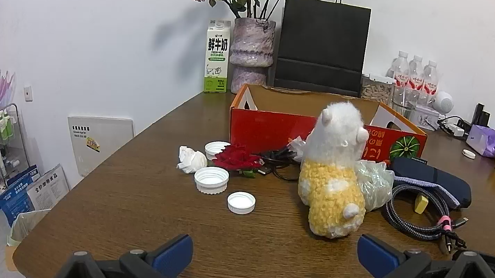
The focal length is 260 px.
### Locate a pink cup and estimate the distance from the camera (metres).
not in view

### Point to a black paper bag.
(321,48)

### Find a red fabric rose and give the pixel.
(238,158)

